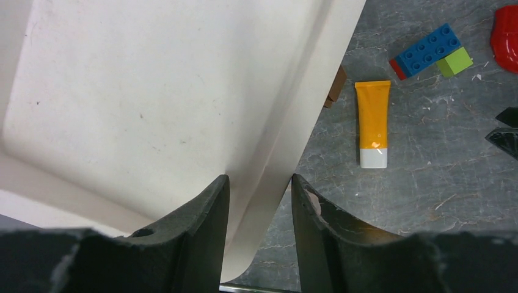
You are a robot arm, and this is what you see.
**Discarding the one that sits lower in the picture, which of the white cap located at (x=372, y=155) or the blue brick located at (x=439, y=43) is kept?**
the blue brick

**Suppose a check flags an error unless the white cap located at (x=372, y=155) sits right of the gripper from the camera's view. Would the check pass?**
yes

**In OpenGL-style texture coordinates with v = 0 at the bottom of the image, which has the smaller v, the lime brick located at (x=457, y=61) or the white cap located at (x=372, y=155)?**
the white cap

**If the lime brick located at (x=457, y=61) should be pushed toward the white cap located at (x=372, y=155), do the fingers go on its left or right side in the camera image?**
right

